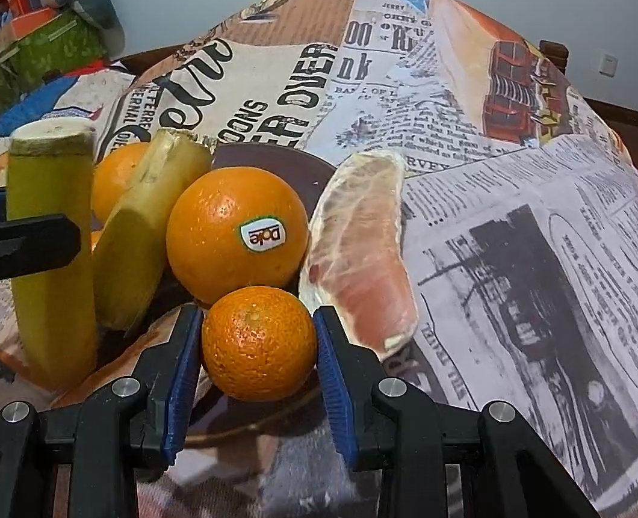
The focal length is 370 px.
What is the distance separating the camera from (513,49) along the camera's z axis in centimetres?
38.8

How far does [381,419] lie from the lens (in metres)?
0.08

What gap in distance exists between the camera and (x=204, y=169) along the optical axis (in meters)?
0.17

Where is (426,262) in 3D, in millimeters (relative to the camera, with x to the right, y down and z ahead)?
(57, 2, 191)

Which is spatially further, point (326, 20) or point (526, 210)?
point (326, 20)

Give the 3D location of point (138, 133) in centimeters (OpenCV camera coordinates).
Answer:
(-17.3, -12.2, 31.8)

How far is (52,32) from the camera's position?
3.271 feet

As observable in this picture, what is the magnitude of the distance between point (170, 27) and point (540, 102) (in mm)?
1504

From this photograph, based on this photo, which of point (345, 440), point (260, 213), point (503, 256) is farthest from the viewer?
point (503, 256)

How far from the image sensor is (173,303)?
7.01 inches

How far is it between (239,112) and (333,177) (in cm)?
17.3

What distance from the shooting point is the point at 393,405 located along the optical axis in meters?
0.08

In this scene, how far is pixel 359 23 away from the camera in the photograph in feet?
1.35

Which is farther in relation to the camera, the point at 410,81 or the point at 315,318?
the point at 410,81

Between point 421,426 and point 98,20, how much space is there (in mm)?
1760

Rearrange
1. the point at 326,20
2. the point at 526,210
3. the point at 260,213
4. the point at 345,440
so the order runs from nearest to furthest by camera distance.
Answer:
the point at 345,440 → the point at 260,213 → the point at 526,210 → the point at 326,20

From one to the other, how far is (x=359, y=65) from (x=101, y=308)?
356 mm

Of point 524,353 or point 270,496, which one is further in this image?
point 524,353

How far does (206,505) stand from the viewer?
122 millimetres

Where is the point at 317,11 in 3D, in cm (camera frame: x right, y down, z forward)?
(1.1, -32.6, 41.8)

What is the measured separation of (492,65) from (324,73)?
20.2 centimetres

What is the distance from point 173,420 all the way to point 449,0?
618 mm

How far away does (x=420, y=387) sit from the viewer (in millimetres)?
150
